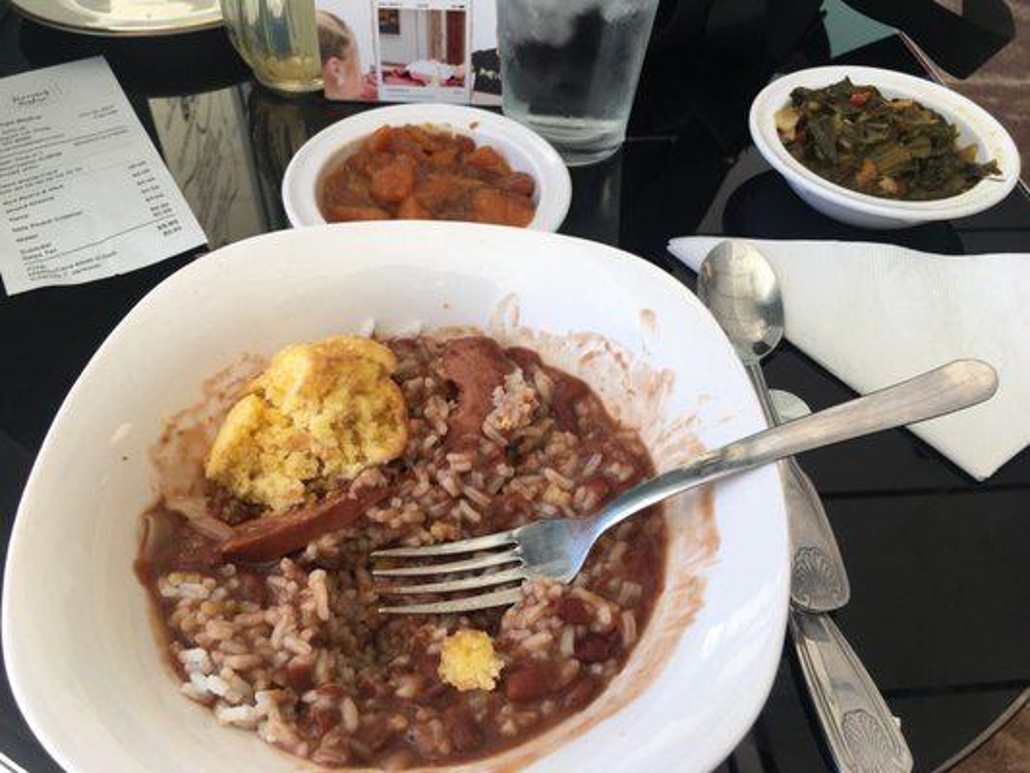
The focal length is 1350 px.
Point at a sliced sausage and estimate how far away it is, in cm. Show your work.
Pixel: (296, 526)
Edges: (223, 555), (391, 491)
Apparent span = sqrt((391 - 223)^2 + (555 - 491)^2) = 180 px
True span ≈ 5.3 cm
Distance = focal length * true span / apparent span = 1350 * 5.3 / 180 = 39.8 cm
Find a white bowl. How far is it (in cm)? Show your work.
Pixel: (445, 116)
Edges: (286, 167), (561, 159)
Apparent span = sqrt((561 - 286)^2 + (167 - 159)^2) = 275 px
True span ≈ 11.1 cm
Distance = focal length * true span / apparent span = 1350 * 11.1 / 275 = 54.5 cm
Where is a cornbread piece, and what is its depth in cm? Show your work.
Pixel: (312, 424)
Edges: (221, 484), (395, 366)
Apparent span = sqrt((395 - 221)^2 + (484 - 366)^2) = 210 px
True span ≈ 6.4 cm
Distance = focal length * true span / apparent span = 1350 * 6.4 / 210 = 41.1 cm
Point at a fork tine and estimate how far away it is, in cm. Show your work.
Pixel: (460, 582)
Edges: (379, 592), (524, 574)
Apparent span = sqrt((524 - 379)^2 + (592 - 574)^2) = 146 px
True span ≈ 4.3 cm
Distance = focal length * true span / apparent span = 1350 * 4.3 / 146 = 39.8 cm
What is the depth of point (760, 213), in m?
0.585
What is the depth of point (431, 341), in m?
0.450
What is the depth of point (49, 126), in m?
0.595
